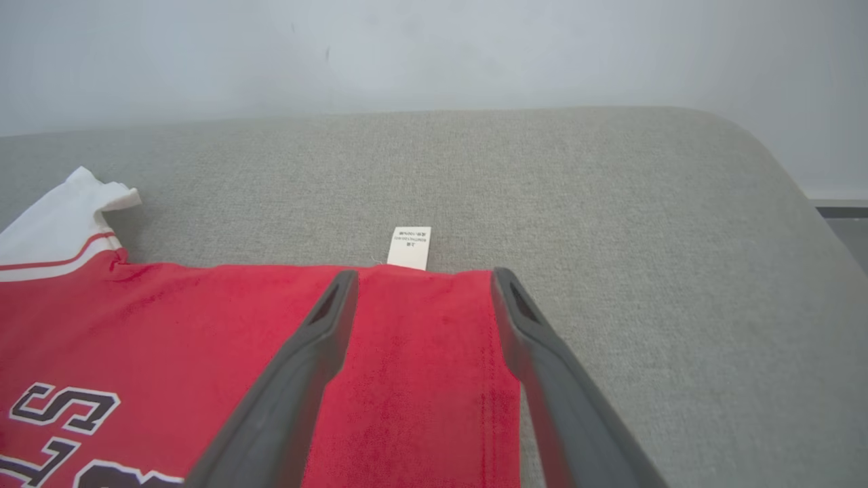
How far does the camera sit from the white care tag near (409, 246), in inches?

9.1

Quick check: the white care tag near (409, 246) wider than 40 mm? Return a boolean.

False

